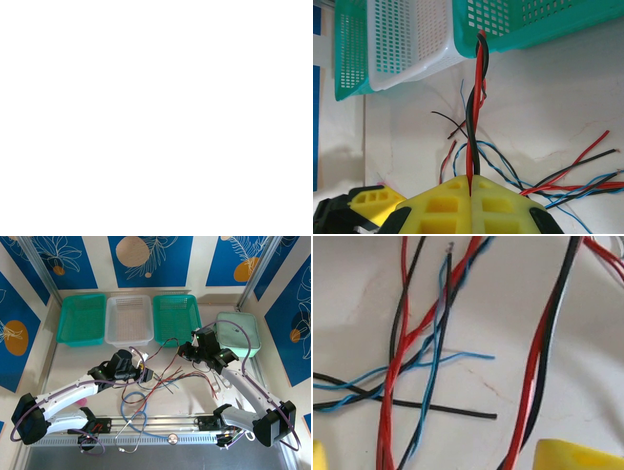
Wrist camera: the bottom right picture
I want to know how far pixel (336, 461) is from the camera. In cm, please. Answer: Depth: 23.3cm.
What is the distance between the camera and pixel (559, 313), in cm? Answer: That's 35.1cm.
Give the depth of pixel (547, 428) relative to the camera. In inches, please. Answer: Roughly 12.3in from the viewpoint.
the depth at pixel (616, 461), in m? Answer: That's 0.085m.
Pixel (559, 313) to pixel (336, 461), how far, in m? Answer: That's roughly 0.212m.
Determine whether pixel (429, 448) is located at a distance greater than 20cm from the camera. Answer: yep
